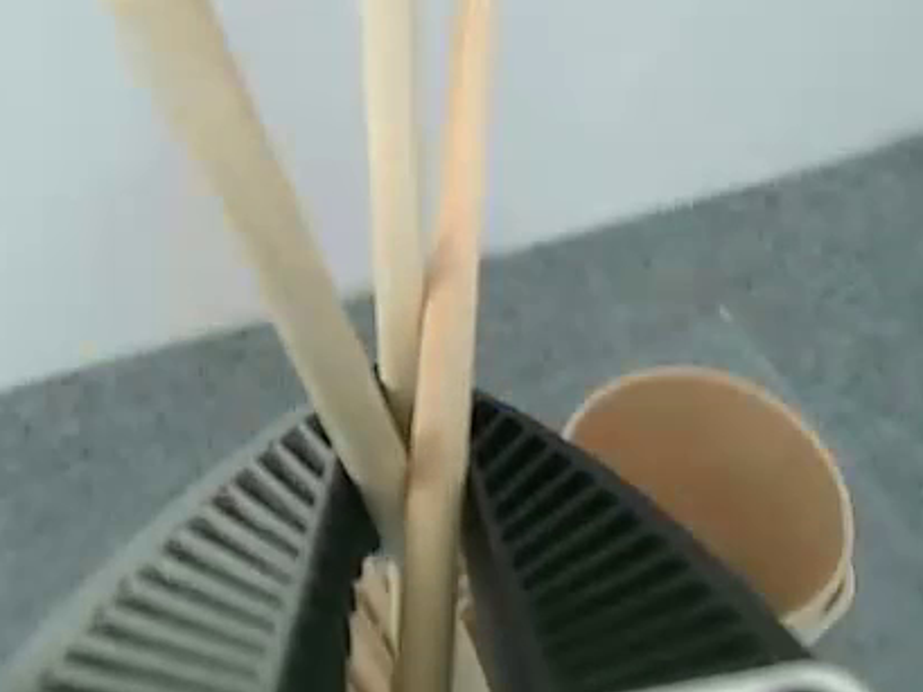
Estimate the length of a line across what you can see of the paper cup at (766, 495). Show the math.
Actual span: about 7.6 cm
Endpoints: (625, 374), (854, 571)
Span in pixels = sqrt((854 - 625)^2 + (571 - 374)^2) = 302 px
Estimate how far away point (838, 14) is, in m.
0.615
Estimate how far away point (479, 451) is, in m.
0.118
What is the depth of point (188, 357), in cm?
52.2
